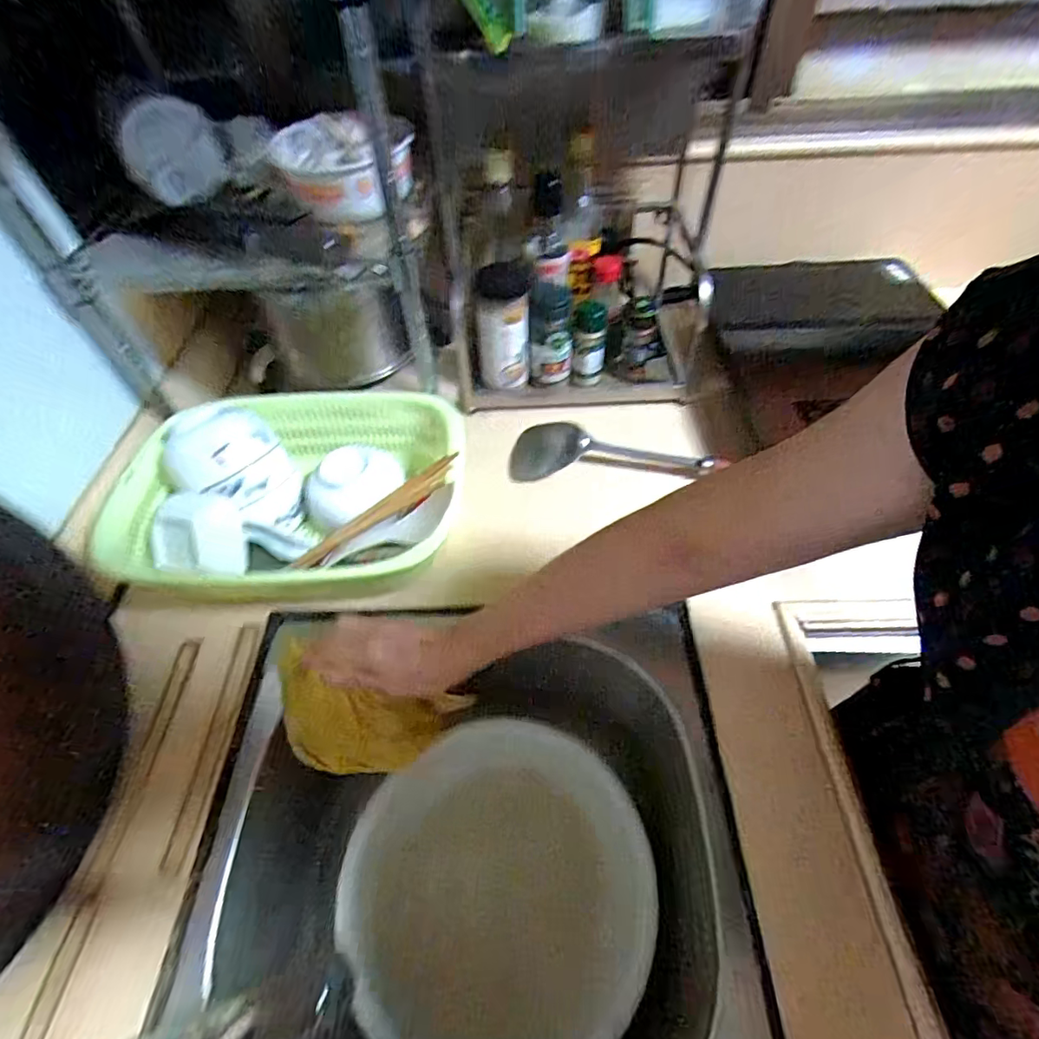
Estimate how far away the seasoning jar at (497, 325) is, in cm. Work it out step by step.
Opposite edges: (501, 261), (500, 391)
Real span ≈ 16.9 cm
Span in pixels = sqrt((501 - 500)^2 + (391 - 261)^2) = 130 px
Focal length ≈ 530 px
Distance = focal length * real span / span in pixels = 530 * 16.9 / 130 = 68.9 cm
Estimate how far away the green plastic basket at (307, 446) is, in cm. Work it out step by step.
Opposite edges: (100, 509), (461, 495)
Real span ≈ 38.3 cm
Span in pixels = sqrt((461 - 100)^2 + (509 - 495)^2) = 361 px
Distance = focal length * real span / span in pixels = 530 * 38.3 / 361 = 56.2 cm
